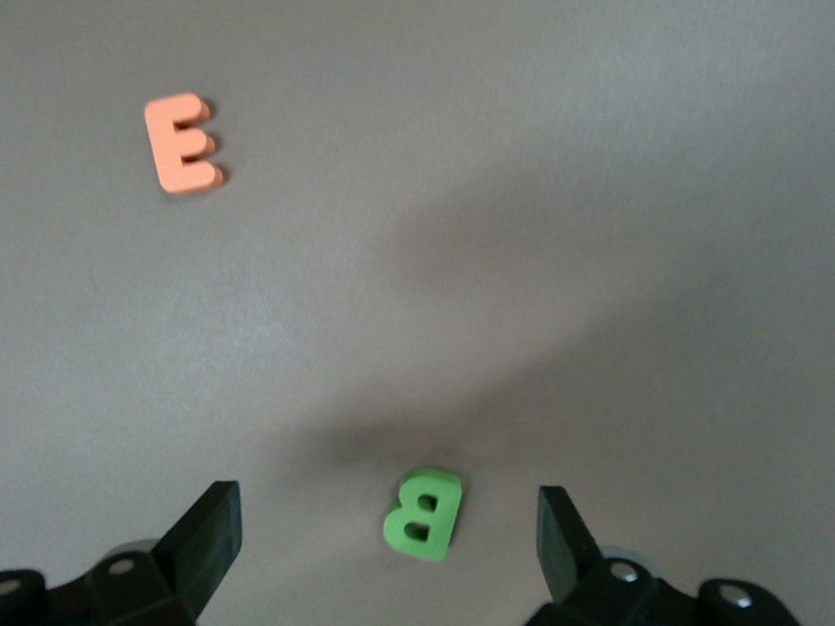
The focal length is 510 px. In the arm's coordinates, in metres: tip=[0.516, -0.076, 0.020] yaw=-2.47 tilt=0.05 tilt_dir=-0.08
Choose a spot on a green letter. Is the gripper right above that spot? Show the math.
Green letter: at (419, 524)
Where the gripper would land: (396, 480)
Offset right in the picture ≈ 0.008 m
Offset up in the picture ≈ -0.017 m
Picture right, in the arm's axes = (cos(yaw), sin(yaw)) = (cos(-2.47), sin(-2.47)) = (-0.783, -0.622)
Picture up, in the arm's axes = (-sin(yaw), cos(yaw)) = (0.622, -0.783)
Move = offset right × picture right + offset up × picture up = 0.008 × (-0.783, -0.622) + (-0.017) × (0.622, -0.783) = (-0.017, 0.008) m
Target = tip + move = (0.516, -0.076) + (-0.017, 0.008) = (0.499, -0.068) m
Length of the move = √((-0.017)² + 0.008²) = 0.019 m
Lined up (within 0.02 m)? 0.019 < 0.02, so yes
